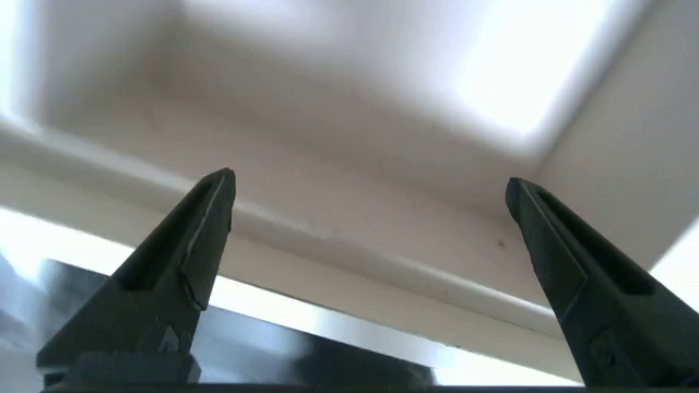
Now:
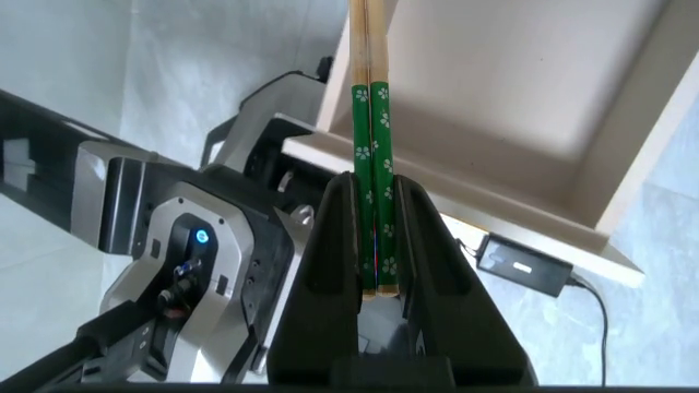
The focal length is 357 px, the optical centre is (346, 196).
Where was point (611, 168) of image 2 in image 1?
[614, 197]
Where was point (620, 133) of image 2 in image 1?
[628, 135]
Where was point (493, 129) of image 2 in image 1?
[416, 104]
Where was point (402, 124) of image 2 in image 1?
[258, 88]
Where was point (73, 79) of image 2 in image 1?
out of view
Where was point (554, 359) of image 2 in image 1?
hidden
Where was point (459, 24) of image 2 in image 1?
out of view
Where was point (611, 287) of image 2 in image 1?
hidden
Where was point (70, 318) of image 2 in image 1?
out of view
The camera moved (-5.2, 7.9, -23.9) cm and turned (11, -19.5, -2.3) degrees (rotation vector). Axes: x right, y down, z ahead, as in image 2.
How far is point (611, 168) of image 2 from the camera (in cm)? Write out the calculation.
Same point in image 1: (614, 197)
Lens distortion: small
With the camera's turn undone = (614, 197) rotated by (-11, 19.5, 2.3) degrees = (896, 303)
Disparity in x = 896 - 611 = 285 px
Pixels from centre = 896 - 346 = 550 px
Depth = (focal length * move right - pixels from centre * move ahead) / disparity = (357 * (-5.2) - 550 * (-23.9)) / 285 = (-1856.4 - (-13145)) / 285 = 11288.6 / 285 = 39.6 cm
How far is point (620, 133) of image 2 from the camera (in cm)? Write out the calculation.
Same point in image 1: (628, 135)
Lens distortion: small
With the camera's turn undone = (628, 135) rotated by (-11, 19.5, 2.3) degrees = (907, 212)
Disparity in x = 907 - 620 = 287 px
Pixels from centre = 907 - 346 = 561 px
Depth = (focal length * move right - pixels from centre * move ahead) / disparity = (357 * (-5.2) - 561 * (-23.9)) / 287 = (-1856.4 - (-13407.9)) / 287 = 11551.5 / 287 = 40.2 cm
